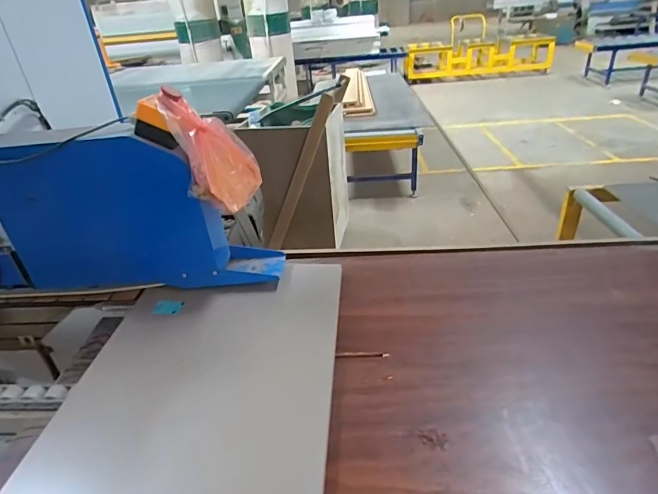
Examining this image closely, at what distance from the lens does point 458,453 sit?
623 millimetres

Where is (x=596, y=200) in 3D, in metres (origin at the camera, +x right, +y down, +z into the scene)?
(1.213, -0.211, 1.919)

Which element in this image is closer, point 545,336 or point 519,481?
point 519,481

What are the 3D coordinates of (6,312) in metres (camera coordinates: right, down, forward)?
(-0.788, 0.160, 1.029)

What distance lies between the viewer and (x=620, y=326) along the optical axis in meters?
0.831

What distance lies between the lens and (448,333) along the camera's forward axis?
0.831 metres

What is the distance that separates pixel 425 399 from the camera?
70.9 cm

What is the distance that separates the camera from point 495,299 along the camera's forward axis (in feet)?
2.896

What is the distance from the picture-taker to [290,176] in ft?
7.749

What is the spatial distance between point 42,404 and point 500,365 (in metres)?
0.828

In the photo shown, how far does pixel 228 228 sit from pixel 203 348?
17.34 inches

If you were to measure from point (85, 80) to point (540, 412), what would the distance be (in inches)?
76.32

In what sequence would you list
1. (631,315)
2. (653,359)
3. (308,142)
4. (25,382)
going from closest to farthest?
(653,359) → (631,315) → (25,382) → (308,142)

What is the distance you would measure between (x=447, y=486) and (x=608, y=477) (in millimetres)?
226

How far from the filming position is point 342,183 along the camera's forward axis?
8.731 ft

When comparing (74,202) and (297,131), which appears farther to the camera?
(297,131)

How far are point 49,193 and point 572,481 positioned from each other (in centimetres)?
105.1

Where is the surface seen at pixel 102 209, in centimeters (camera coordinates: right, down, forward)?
(-47.3, -7.8, 88.3)

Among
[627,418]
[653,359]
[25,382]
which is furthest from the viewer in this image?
[25,382]

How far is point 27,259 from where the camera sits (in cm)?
94.4

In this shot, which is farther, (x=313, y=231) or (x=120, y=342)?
(x=313, y=231)

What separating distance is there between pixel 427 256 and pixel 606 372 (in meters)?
0.432

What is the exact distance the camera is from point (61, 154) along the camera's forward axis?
2.720 ft
